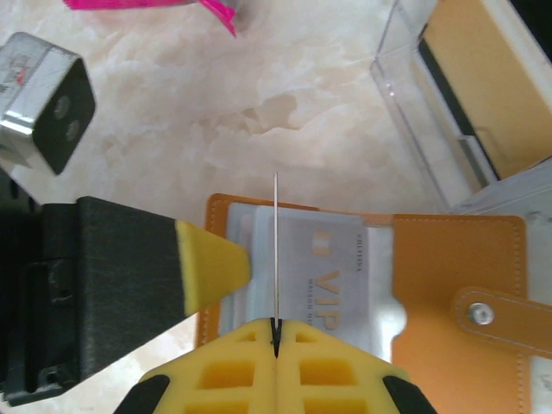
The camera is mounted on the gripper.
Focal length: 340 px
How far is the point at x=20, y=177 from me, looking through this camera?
32.2 centimeters
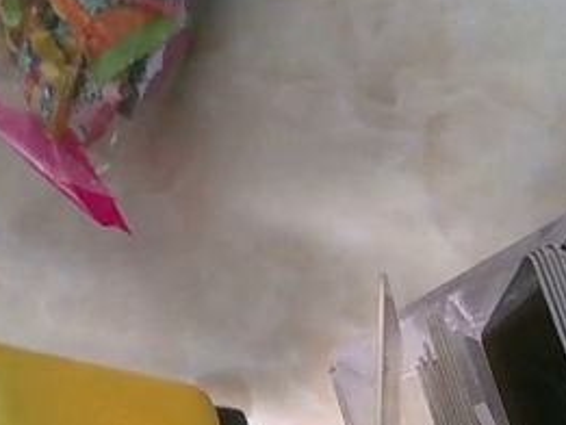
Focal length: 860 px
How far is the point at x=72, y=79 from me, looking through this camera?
27.4 centimeters
